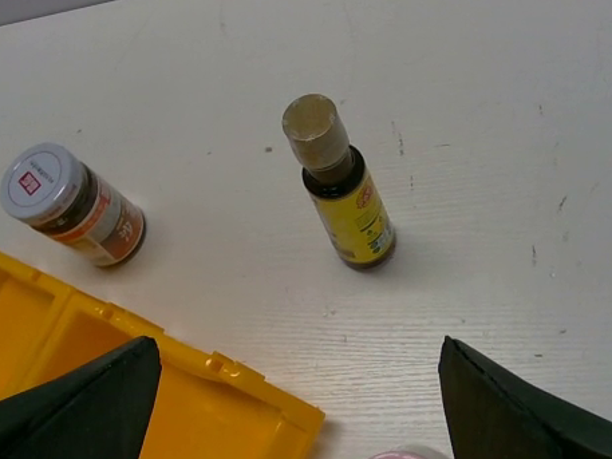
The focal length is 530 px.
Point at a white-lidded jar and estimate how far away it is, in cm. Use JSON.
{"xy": [50, 192], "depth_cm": 36.3}
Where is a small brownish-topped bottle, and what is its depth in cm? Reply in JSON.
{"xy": [336, 177], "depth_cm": 28.1}
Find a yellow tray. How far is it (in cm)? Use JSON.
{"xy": [3, 328], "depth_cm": 45.4}
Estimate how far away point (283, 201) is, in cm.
42.3
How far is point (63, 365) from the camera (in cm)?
35.1
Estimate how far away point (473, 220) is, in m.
0.38
